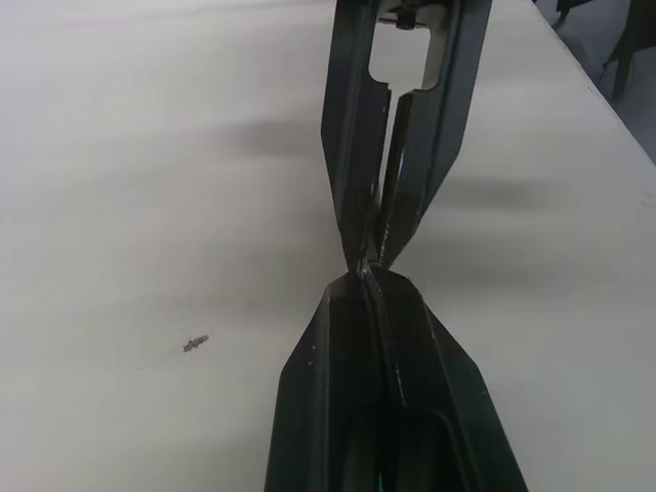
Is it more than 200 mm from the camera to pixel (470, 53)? no
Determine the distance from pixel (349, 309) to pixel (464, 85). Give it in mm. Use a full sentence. A string stretched from pixel (349, 309) to pixel (464, 85) would measure 59 mm.
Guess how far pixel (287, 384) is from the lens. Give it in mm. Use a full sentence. In this image, the depth of pixel (287, 384) is roughly 64 mm.
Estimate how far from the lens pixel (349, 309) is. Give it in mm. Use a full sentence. The distance between the lens and pixel (349, 309) is 73 mm.
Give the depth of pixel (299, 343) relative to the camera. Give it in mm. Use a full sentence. Pixel (299, 343) has a depth from the camera of 72 mm.
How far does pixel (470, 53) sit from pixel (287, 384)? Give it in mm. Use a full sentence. Pixel (287, 384) and pixel (470, 53) are 81 mm apart.
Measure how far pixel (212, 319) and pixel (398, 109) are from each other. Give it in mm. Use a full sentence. The straight-line distance between pixel (212, 319) and pixel (398, 109) is 70 mm.
